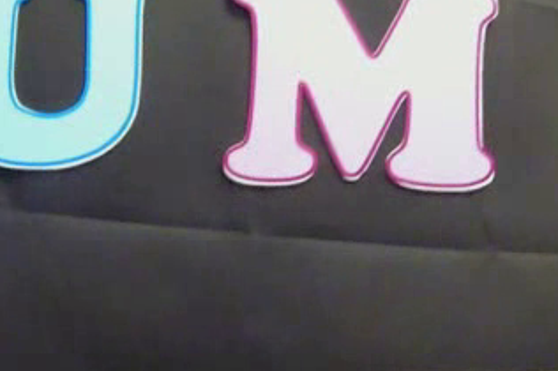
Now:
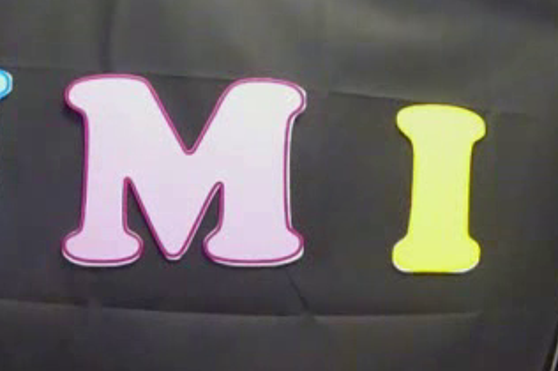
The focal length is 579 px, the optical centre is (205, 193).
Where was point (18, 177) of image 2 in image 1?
[171, 81]
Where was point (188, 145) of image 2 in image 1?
[371, 48]
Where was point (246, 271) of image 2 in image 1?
[431, 196]
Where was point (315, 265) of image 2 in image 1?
[504, 193]
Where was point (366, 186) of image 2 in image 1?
[557, 107]
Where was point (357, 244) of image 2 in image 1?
[548, 172]
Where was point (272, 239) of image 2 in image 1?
[462, 160]
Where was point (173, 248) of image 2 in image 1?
[352, 166]
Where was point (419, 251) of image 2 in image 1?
out of view
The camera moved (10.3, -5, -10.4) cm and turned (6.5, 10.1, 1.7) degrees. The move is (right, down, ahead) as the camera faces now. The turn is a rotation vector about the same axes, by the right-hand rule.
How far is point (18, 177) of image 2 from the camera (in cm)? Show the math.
In image 1: (171, 81)
Lens distortion: too large to triangulate
Depth ≈ 81.6 cm
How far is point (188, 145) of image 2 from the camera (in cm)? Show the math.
In image 1: (371, 48)
Lens distortion: too large to triangulate
Depth ≈ 84.0 cm
